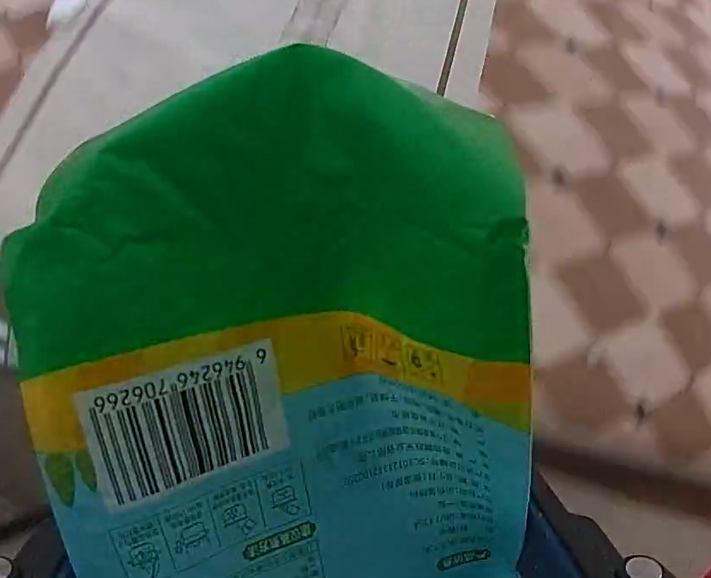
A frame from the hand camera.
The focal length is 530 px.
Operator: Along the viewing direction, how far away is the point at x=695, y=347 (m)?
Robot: about 0.302 m
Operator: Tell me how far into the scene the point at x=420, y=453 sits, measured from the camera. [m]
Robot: about 0.082 m
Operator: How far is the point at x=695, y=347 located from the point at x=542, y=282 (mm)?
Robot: about 131 mm
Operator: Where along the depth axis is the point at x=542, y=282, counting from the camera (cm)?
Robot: about 29.2 cm
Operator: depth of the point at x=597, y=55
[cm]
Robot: about 35.1 cm
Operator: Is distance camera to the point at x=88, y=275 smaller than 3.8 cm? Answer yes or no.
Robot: no
